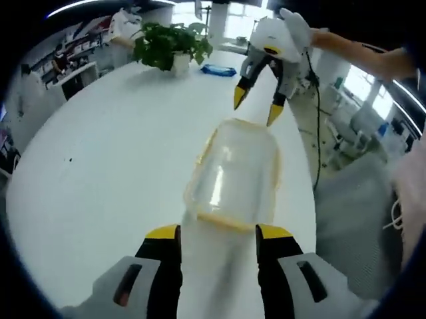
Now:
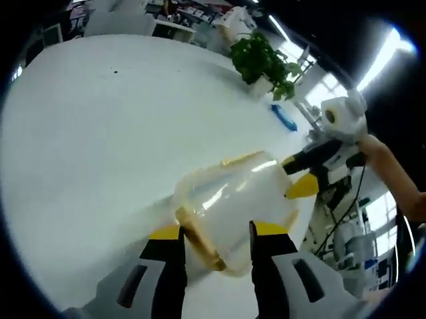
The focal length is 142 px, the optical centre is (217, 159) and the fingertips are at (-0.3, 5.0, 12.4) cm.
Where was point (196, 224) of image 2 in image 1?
[216, 218]
